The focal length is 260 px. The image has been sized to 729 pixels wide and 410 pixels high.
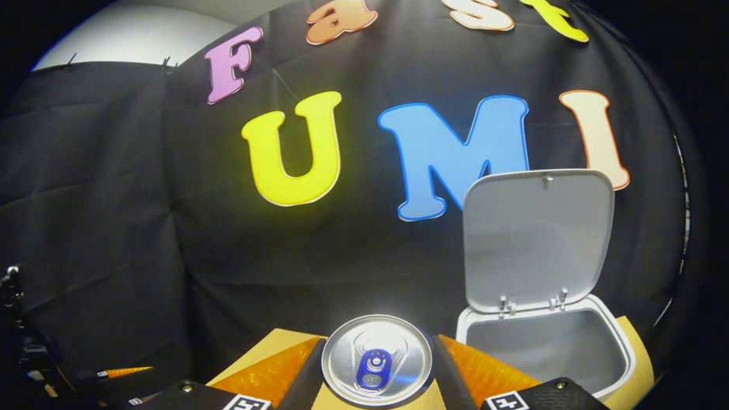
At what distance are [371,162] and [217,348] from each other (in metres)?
1.006

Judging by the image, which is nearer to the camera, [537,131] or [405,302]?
[537,131]

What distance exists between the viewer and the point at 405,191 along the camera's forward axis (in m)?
0.545

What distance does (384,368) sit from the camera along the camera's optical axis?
97 mm

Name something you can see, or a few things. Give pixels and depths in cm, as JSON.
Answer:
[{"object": "blue pop can", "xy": [377, 361], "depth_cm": 10.2}]

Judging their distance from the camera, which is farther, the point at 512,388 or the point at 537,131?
the point at 537,131

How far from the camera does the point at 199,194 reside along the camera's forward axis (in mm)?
694

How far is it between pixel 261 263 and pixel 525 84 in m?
0.899

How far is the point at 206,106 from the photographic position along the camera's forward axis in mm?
668

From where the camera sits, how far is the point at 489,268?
24.8 centimetres

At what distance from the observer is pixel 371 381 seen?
0.303 feet

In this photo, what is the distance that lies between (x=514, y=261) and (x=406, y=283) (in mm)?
379

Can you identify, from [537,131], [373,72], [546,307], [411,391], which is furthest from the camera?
[373,72]

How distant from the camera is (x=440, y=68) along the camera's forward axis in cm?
47.8

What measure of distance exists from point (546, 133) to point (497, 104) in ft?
0.438

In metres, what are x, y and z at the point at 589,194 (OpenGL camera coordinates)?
(0.239, 0.024, -0.188)

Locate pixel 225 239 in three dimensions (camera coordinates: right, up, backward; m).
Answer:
(-0.451, -0.112, -0.709)

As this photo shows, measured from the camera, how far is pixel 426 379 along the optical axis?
9.2 centimetres
